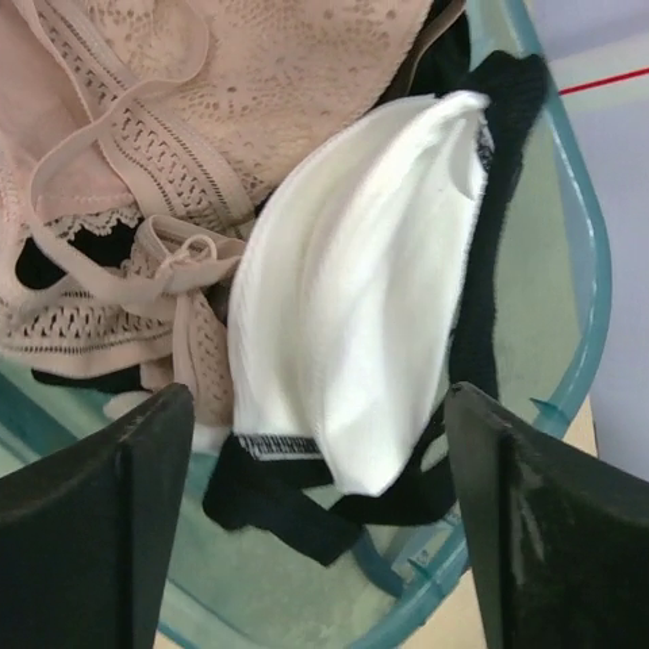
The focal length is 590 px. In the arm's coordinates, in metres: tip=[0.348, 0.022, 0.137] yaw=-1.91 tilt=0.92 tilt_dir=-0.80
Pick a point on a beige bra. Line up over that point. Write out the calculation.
Beige bra: at (110, 114)
Spot straight below the gripper: (281, 380)
Error right in the picture ≈ -0.041 m
Error up in the picture ≈ 0.072 m
Picture right, in the arm's axes = (cos(yaw), sin(yaw)) = (cos(-1.91), sin(-1.91)) = (-0.333, -0.943)
Picture up, in the arm's axes = (-sin(yaw), cos(yaw)) = (0.943, -0.333)
Move = error right · picture right + error up · picture up = -0.041 · (-0.333, -0.943) + 0.072 · (0.943, -0.333) = (0.082, 0.015) m
New position = tip + move = (0.348, 0.022) + (0.082, 0.015) = (0.430, 0.037) m
Length of the move = √(0.082² + 0.015²) = 0.083 m
Lined up to begin with (within 0.02 m)? 0.083 ≥ 0.02, so no
